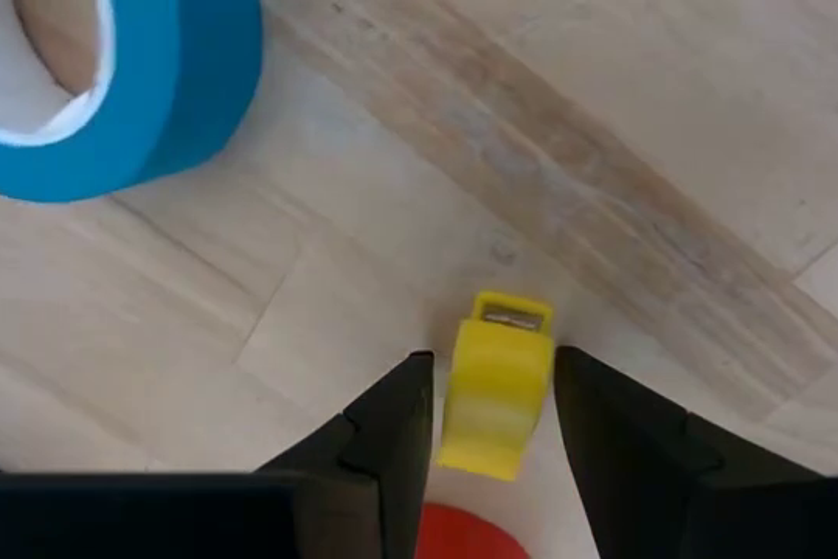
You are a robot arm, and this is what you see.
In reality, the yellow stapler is 0.7 inches wide.
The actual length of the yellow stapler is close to 1.5 inches.
